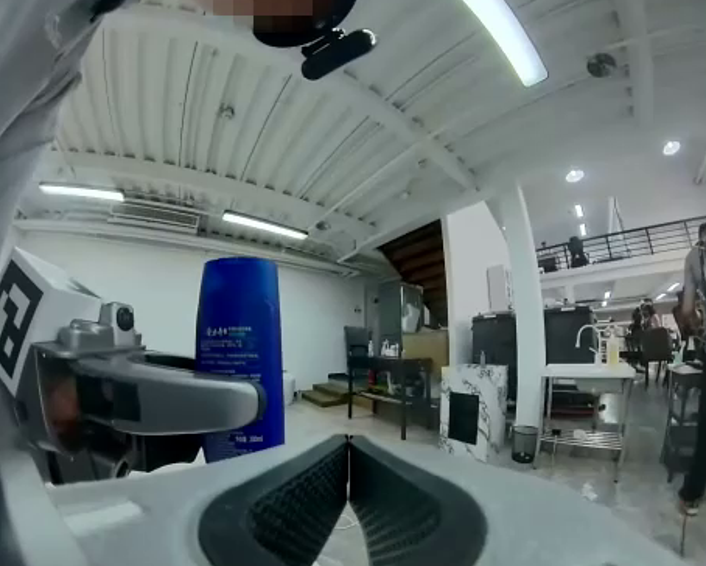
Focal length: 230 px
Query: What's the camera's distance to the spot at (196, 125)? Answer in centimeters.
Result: The camera sees the spot at (196, 125) at a depth of 175.1 cm.
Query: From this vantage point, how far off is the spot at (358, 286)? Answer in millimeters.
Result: The spot at (358, 286) lies at roughly 5290 mm from the camera.
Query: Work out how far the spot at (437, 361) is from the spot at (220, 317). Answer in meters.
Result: From the spot at (437, 361) to the spot at (220, 317) it is 2.751 m.
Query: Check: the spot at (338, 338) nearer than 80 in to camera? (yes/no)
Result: No
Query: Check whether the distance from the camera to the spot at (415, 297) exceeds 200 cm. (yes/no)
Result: Yes
